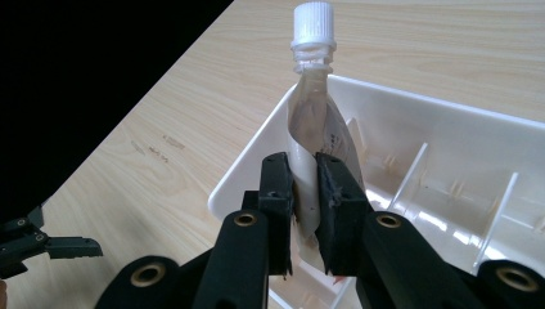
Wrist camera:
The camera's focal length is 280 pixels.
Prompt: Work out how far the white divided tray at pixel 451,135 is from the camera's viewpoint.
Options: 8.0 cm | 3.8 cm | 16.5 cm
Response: 16.5 cm

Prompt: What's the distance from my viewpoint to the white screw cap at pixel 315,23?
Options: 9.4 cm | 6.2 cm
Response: 9.4 cm

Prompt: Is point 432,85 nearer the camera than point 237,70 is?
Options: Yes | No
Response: Yes

